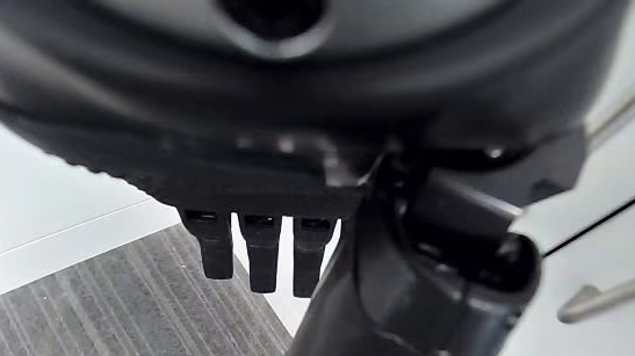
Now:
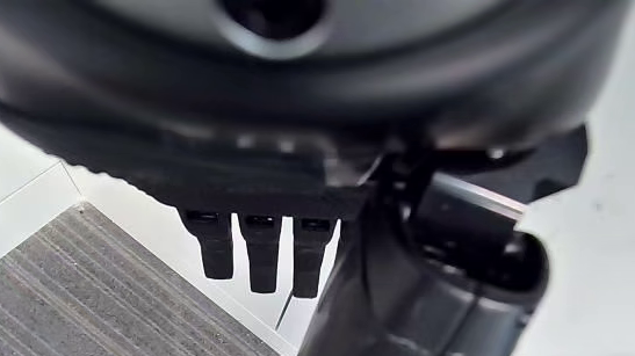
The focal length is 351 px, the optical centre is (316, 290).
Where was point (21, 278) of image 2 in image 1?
[134, 265]
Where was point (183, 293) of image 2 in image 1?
[264, 316]
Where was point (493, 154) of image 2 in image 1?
on the gripper
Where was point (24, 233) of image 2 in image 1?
[148, 227]
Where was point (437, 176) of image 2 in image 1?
on the gripper
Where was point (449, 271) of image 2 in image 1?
on the gripper
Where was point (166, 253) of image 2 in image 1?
hidden
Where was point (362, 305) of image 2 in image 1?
on the gripper
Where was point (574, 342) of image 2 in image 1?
out of view
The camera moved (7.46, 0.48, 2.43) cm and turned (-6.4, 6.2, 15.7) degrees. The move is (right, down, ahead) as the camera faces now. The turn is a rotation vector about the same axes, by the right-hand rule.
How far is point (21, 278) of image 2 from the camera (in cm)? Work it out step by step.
Same point in image 1: (134, 265)
Lens distortion: small
With the camera's turn undone = (134, 265) rotated by (6.4, -6.2, -15.7) degrees = (76, 282)
Parallax in x = 76 − 21 = 55 px
Pixels from centre = 76 − 316 = -240 px
Depth = (focal length × move right − pixels from centre × move ahead) ÷ parallax = (351 × 7.46 − (-240) × 2.43) ÷ 55 = (2618.46 − (-583.2)) ÷ 55 = 3201.66 ÷ 55 = 58.2 cm
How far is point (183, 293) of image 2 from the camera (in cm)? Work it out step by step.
Same point in image 1: (264, 316)
Lens distortion: small
With the camera's turn undone = (264, 316) rotated by (6.4, -6.2, -15.7) degrees = (229, 296)
Parallax in x = 229 − 183 = 46 px
Pixels from centre = 229 − 316 = -87 px
Depth = (focal length × move right − pixels from centre × move ahead) ÷ parallax = (351 × 7.46 − (-87) × 2.43) ÷ 46 = (2618.46 − (-211.41)) ÷ 46 = 2829.87 ÷ 46 = 61.5 cm
